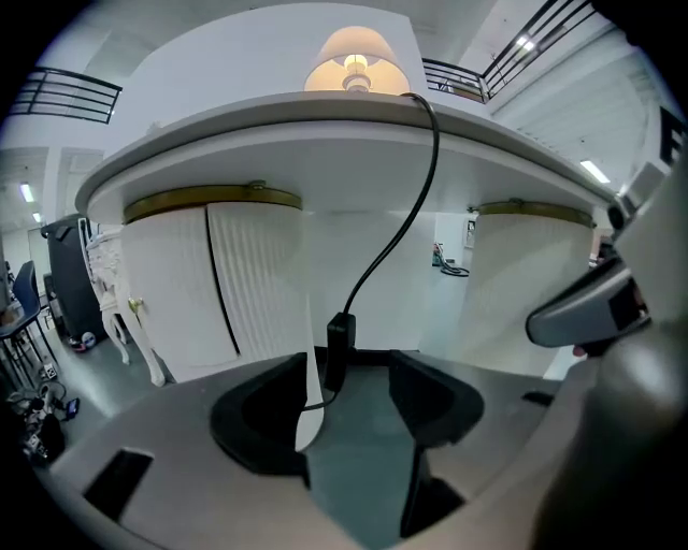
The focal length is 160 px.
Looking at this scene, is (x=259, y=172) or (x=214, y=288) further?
(x=214, y=288)

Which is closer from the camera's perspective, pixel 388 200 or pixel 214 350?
pixel 214 350

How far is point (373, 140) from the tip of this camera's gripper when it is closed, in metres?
0.155

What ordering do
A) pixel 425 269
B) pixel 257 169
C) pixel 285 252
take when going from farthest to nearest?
pixel 425 269
pixel 285 252
pixel 257 169

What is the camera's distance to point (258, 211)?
0.210 meters

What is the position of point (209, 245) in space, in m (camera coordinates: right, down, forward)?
(-0.172, -0.036, 0.166)

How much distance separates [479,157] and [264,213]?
0.876 ft

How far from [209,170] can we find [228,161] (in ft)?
0.100

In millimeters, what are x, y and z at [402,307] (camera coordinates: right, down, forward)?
(249, 151, 701)

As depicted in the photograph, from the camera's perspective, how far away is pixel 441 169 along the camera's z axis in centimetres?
14.3

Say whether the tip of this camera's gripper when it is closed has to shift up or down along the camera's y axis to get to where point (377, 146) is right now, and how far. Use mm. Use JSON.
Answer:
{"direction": "up", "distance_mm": 157}

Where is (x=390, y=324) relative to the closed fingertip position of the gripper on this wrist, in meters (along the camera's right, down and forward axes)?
(0.197, 0.186, 0.622)

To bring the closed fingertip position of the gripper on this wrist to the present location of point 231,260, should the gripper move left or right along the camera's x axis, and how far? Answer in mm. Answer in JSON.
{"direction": "left", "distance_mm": 161}

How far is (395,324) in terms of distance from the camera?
2.397 ft

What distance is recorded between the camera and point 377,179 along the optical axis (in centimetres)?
21.1

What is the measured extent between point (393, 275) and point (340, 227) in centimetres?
29.7

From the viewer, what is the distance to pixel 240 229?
19.2 centimetres

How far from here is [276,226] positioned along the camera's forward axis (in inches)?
9.63

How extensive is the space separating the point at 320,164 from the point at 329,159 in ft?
0.059

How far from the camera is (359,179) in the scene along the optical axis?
21.2 cm

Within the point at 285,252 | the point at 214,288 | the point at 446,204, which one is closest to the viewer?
the point at 214,288

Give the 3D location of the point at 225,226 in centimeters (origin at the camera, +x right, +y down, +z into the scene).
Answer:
(-15.6, -6.2, 17.6)

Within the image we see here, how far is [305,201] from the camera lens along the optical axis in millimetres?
385

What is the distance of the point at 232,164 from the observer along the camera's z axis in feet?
0.392

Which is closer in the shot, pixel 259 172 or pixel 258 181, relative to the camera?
pixel 259 172

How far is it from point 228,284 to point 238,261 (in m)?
0.033

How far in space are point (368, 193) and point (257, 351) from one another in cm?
35.7
